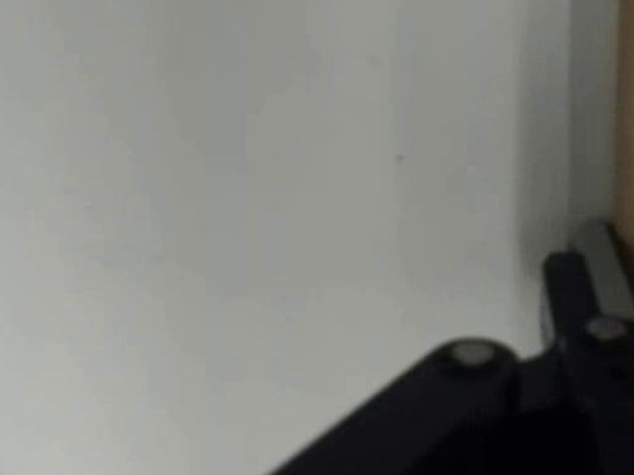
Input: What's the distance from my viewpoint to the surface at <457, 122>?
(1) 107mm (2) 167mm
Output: 2
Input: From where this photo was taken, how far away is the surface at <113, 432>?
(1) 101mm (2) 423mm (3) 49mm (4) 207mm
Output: 4
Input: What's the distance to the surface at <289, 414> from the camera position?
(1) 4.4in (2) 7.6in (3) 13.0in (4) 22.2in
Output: 2
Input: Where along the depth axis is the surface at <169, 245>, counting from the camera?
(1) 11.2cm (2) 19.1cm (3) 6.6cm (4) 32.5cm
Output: 2
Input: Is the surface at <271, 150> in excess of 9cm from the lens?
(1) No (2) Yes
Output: 2
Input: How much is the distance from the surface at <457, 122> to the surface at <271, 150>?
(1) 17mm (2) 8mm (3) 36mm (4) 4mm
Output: 3
